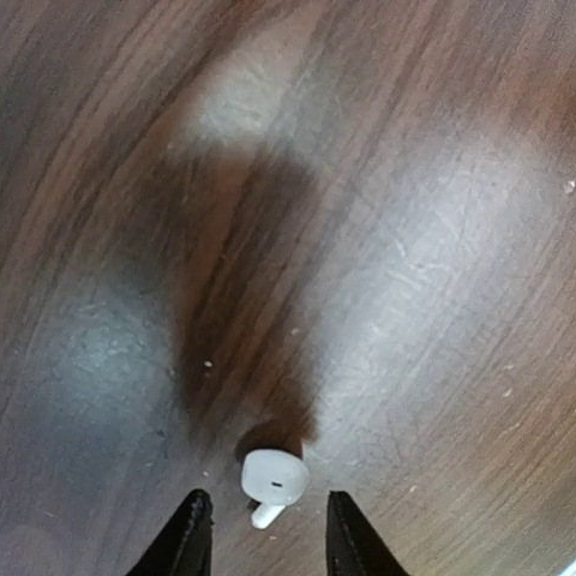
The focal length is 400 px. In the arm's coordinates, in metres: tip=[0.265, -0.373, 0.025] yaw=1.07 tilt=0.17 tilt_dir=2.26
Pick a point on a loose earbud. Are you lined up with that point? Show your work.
Loose earbud: pixel (275, 477)
Where the gripper would land: (267, 496)
Error right in the picture ≈ 0.002 m
Error up in the picture ≈ 0.005 m
Picture right, in the arm's axes = (cos(yaw), sin(yaw)) = (cos(1.07), sin(1.07)) = (0.480, 0.877)
Picture up, in the arm's axes = (-sin(yaw), cos(yaw)) = (-0.877, 0.480)
Move = error right · picture right + error up · picture up = 0.002 · (0.480, 0.877) + 0.005 · (-0.877, 0.480) = (-0.003, 0.004) m
Goal = tip + move = (0.265, -0.373) + (-0.003, 0.004) = (0.262, -0.369) m
Distance to move = √((-0.003)² + 0.004²) = 0.005 m
Lined up (within 0.02 m)? 0.005 < 0.02, so yes
